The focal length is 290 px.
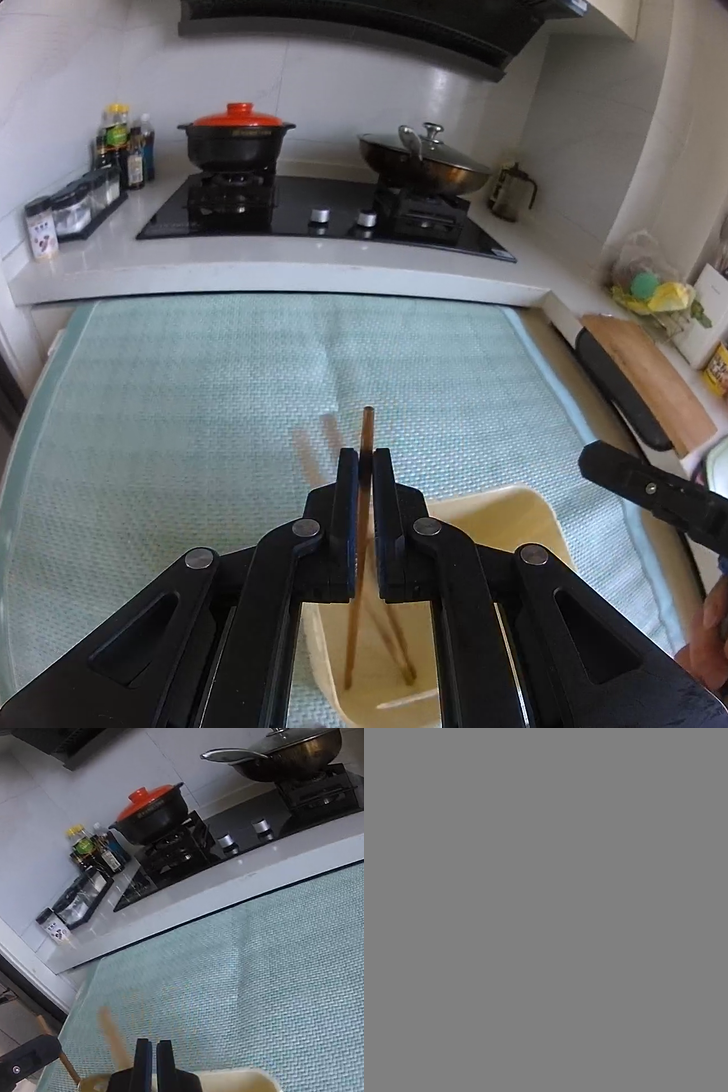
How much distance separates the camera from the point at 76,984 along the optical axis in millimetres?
808

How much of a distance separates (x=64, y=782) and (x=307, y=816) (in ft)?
3.00

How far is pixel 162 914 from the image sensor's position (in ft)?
1.98

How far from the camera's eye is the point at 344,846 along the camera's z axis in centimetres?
44.3

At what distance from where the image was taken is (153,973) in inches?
20.97

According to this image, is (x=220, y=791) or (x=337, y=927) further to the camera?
(x=220, y=791)

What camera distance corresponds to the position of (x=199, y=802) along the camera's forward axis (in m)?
1.02

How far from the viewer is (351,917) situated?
14.88 inches

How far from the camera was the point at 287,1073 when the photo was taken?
254 mm

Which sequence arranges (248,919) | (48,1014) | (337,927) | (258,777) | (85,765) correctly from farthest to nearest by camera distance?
1. (85,765)
2. (48,1014)
3. (258,777)
4. (248,919)
5. (337,927)

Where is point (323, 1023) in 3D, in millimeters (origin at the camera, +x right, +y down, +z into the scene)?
(164, 117, 279)

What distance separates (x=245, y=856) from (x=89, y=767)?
0.77 metres

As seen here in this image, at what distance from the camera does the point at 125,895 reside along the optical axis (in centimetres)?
78.3

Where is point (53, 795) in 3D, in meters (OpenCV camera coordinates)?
(-0.514, -0.508, 1.062)

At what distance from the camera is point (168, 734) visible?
88.7 centimetres

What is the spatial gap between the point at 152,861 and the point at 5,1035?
1058 mm

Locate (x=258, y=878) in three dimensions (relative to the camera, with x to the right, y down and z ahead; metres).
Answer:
(0.140, -0.061, 0.517)

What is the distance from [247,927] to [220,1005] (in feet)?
0.51

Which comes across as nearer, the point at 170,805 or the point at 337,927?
the point at 337,927

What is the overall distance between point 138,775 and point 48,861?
453mm

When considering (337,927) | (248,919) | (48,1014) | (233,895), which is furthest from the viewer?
(48,1014)

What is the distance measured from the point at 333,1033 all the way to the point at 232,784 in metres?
0.91

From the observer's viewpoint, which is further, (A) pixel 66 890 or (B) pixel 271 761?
(A) pixel 66 890
